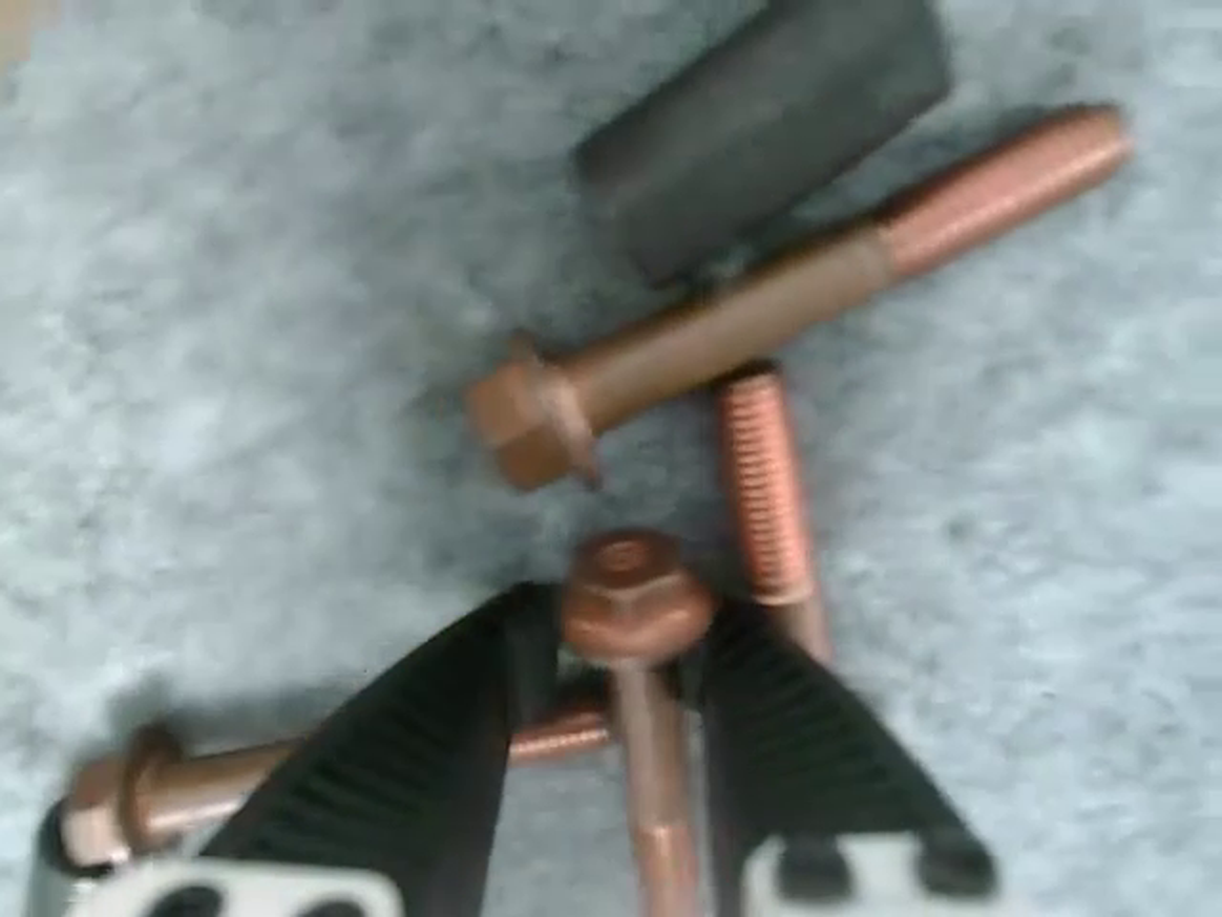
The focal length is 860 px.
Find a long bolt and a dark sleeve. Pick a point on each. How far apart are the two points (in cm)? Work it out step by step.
Long bolt: pixel (764, 316), depth: about 9.4 cm
Dark sleeve: pixel (764, 119), depth: about 8.1 cm
Offset across the image: about 1.6 cm
Depth offset = 9.4 - 8.1 = 1.3 cm
Distance = sqrt(offset across the image^2 + depth offset^2) = sqrt(1.6^2 + 1.3^2) = 2.1 cm
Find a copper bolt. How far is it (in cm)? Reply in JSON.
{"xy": [650, 767], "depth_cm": 11.8}
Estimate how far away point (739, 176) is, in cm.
8.3
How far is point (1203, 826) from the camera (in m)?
0.14
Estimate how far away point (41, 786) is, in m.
0.13
